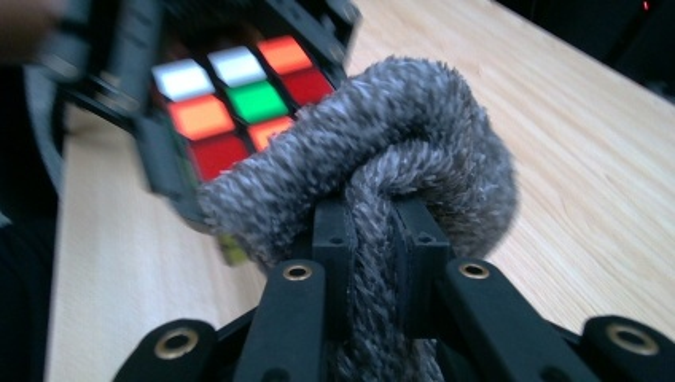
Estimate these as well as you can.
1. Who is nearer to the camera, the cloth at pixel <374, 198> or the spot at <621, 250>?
the cloth at pixel <374, 198>
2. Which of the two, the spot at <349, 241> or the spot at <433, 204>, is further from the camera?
the spot at <433, 204>
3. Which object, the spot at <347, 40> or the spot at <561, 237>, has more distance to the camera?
the spot at <561, 237>
